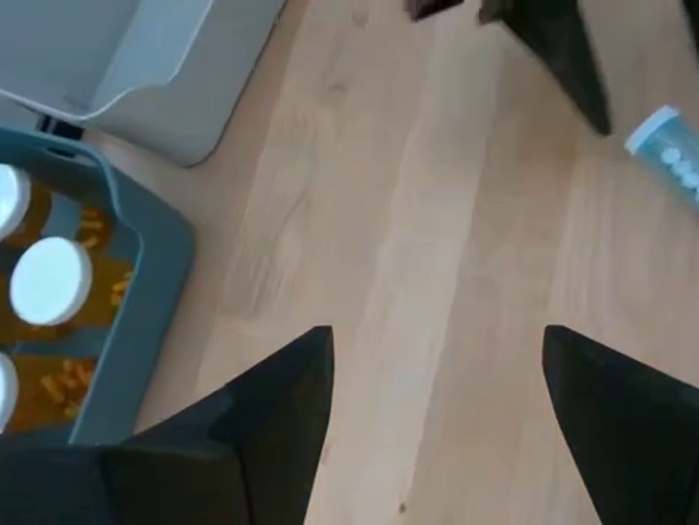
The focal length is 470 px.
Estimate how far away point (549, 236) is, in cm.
24.2
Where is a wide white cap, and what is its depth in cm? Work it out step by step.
Pixel: (53, 274)
Edge pixels: (51, 238), (51, 324)
Apparent span = 324 - 238 = 86 px
Physical span ≈ 4.5 cm
Depth = focal length · physical span / apparent span = 470 · 4.5 / 86 = 24.6 cm
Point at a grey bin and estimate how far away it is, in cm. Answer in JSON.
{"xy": [153, 235], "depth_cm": 25.3}
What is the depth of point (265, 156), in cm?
29.9
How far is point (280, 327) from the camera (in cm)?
27.2
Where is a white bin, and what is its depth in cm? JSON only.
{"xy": [127, 66], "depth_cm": 34.4}
